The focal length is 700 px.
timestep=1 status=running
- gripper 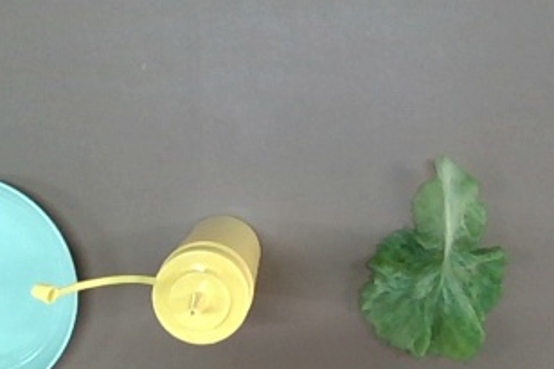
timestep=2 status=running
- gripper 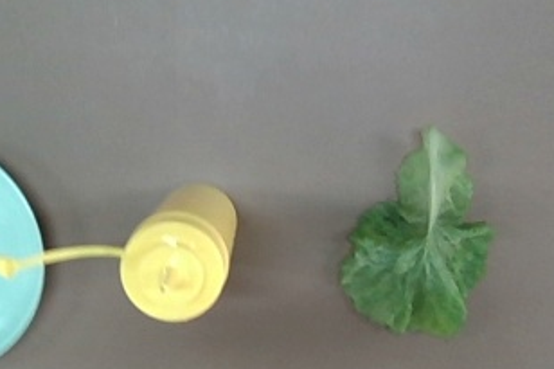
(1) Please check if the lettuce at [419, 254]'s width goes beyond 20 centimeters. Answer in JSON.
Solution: {"answer": false}
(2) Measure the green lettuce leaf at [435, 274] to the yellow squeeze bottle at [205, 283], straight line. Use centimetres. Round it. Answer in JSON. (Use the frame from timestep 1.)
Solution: {"answer_cm": 23}
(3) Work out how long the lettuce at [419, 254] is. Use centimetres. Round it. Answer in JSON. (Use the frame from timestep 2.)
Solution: {"answer_cm": 16}
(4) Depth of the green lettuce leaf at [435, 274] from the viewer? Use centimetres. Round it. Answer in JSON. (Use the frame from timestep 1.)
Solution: {"answer_cm": 58}
